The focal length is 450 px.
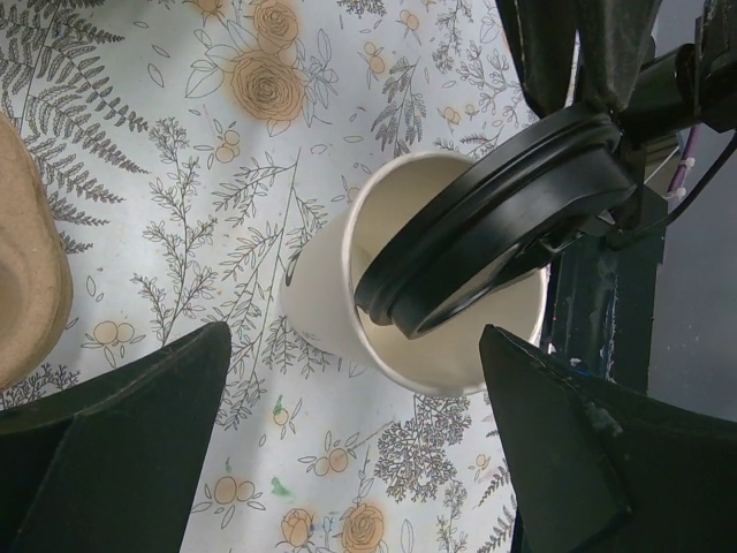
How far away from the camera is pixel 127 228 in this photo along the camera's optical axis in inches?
8.35

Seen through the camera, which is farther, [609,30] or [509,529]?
[509,529]

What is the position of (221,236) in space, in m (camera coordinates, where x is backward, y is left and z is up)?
(-0.232, 0.071, 0.023)

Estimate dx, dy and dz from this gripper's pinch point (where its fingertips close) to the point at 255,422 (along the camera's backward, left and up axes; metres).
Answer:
(-0.081, 0.052, -0.054)

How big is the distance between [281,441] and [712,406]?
42.6 cm

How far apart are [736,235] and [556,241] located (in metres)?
0.490

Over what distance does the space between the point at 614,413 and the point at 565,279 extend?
0.974 ft

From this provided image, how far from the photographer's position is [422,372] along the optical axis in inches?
6.21

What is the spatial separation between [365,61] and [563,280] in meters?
0.217

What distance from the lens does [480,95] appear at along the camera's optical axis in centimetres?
32.6

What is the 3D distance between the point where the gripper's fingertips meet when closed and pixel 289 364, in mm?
102

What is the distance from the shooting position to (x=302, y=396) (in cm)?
24.3

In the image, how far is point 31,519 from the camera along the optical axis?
0.208ft

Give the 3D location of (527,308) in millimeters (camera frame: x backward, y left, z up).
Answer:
(-166, -62, -10)

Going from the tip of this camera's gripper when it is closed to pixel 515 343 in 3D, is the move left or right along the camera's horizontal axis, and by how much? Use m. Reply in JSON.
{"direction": "right", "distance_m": 0.044}

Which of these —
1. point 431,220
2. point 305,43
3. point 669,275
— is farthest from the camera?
point 669,275

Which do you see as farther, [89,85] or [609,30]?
[89,85]

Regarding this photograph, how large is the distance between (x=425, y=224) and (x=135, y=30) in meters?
0.200

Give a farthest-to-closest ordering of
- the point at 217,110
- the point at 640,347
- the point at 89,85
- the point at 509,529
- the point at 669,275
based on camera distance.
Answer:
the point at 669,275, the point at 640,347, the point at 509,529, the point at 217,110, the point at 89,85

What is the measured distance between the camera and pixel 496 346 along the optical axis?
0.135 m

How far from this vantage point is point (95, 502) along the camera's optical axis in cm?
7.5

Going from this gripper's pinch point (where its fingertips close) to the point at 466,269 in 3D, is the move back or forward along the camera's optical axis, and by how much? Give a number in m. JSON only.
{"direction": "back", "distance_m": 0.033}

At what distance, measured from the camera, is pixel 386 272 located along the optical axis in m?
0.124

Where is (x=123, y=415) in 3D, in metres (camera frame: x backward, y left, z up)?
(-0.084, 0.044, -0.025)

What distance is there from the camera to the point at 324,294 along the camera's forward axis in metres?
0.163

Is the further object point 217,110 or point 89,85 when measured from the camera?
point 217,110

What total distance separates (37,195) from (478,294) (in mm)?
146
